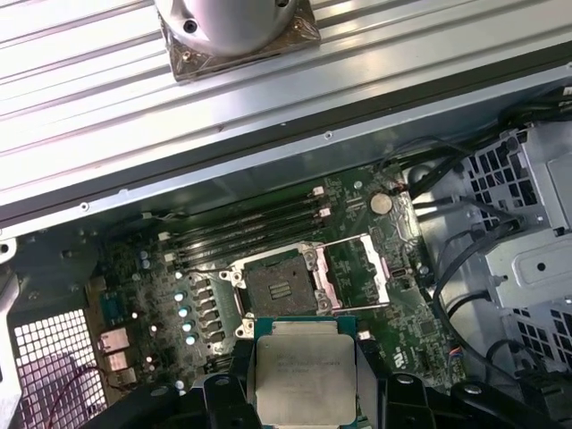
- From where this photo was taken, how far away is the spot at x=131, y=47?
- 37.8 cm or so.
- the spot at x=135, y=308 vs the spot at x=424, y=100, which is further away
- That would be the spot at x=135, y=308.
- If you stretched a string from the spot at x=131, y=47 straight to the spot at x=170, y=387, how long would it be?
- It's about 38.1 cm.
- What is the range offset of the spot at x=459, y=230 behind the spot at x=550, y=112?
- By about 9.7 cm.
- Can you tell how far the spot at x=112, y=104 is from the camera?
- Roughly 37.2 cm.
- What's the z-distance of the spot at x=170, y=387 from the camera?
- Maybe 10.6 cm.
- I need the actual distance from the spot at x=459, y=230 to the spot at x=424, y=100, not the on-screen one.
- I get 19.8 cm.
